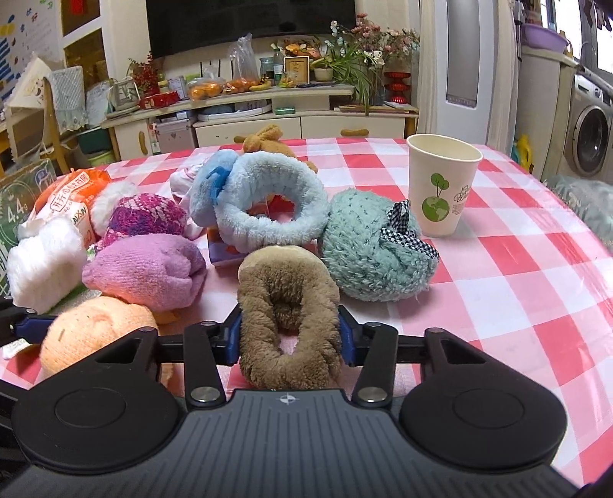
Q: Tell which is farther away: pixel (109, 319) or pixel (434, 252).
A: pixel (434, 252)
Q: Depth order question: does pixel (210, 74) come after pixel (441, 31) going away from the camera?
A: yes
Q: How far off is pixel (313, 140) from whoever took this picture (inches)?
A: roughly 18.6 inches
Q: how far between pixel (434, 252) and pixel (146, 75)
Measure in inches.
A: roughly 69.4 inches
Q: Am I right that pixel (471, 286) is closer to the camera than pixel (146, 75), or not?
A: yes
Q: I'd like to know the distance between pixel (109, 319) and pixel (313, 140). Measure in inches.
A: roughly 17.3 inches
Q: How far are pixel (441, 31) and pixel (210, 74) from each other (inches)?
A: roughly 48.0 inches
